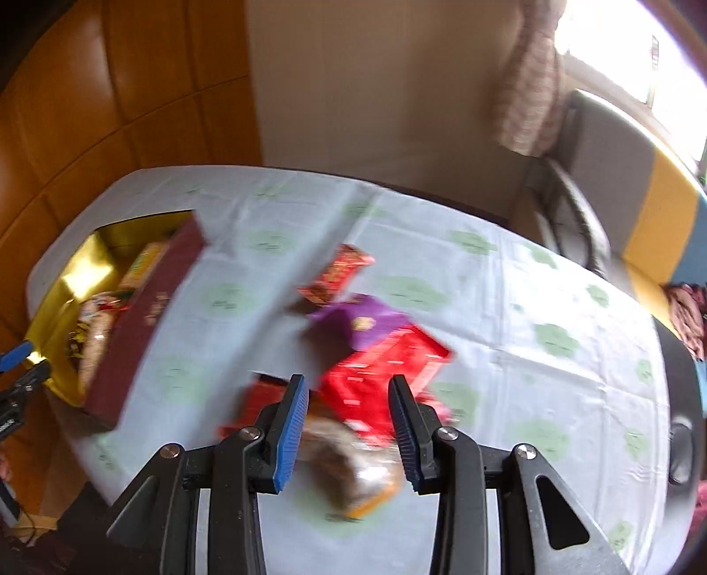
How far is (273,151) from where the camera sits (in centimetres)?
134.0

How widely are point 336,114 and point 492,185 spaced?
0.808m

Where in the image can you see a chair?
(570, 212)

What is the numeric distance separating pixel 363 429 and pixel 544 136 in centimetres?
109.8

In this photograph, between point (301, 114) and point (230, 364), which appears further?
point (301, 114)

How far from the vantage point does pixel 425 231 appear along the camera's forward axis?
33.4 cm

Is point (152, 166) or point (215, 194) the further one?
point (152, 166)

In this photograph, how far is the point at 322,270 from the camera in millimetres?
292

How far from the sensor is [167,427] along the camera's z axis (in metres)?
0.185

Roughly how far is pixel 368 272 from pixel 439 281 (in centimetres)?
7.9

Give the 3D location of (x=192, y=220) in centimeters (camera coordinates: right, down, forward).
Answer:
(-19.1, -10.9, 28.4)

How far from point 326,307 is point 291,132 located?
1382mm

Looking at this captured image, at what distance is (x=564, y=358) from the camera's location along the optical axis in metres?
0.228

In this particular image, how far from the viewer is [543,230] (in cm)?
70.6

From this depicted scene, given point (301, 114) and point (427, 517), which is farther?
point (301, 114)

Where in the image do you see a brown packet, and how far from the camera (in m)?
(349, 478), 0.148 m

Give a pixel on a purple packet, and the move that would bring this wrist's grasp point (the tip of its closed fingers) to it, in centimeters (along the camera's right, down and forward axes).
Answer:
(363,323), offset (1.1, -2.5, 8.3)

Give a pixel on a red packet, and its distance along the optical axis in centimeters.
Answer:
[380, 376], 19.2 centimeters

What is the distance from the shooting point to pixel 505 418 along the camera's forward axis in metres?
0.196

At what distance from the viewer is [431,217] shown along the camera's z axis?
1.165 ft

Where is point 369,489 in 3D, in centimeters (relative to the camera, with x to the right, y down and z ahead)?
(1.4, 11.5, 14.5)
